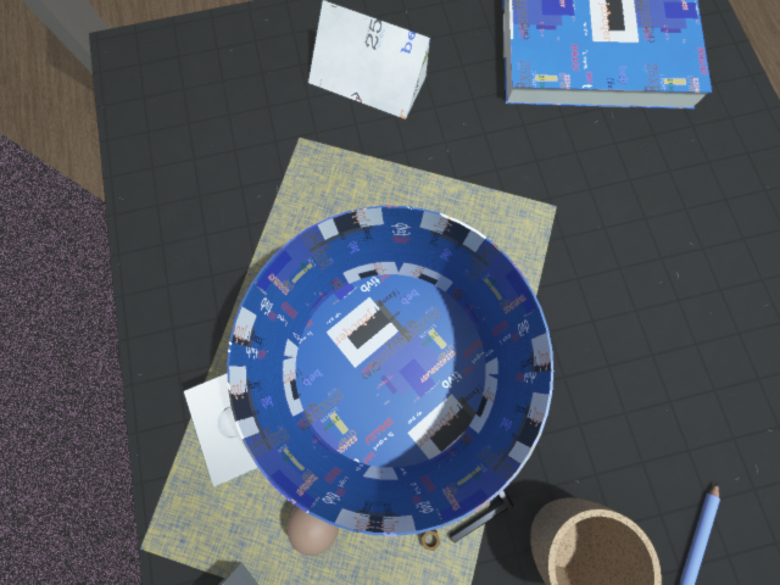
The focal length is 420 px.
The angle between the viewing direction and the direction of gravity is 13°.
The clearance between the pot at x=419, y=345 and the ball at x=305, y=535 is 1.2in.
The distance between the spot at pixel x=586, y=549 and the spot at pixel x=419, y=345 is 9.6in.
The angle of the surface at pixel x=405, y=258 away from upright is 12°.
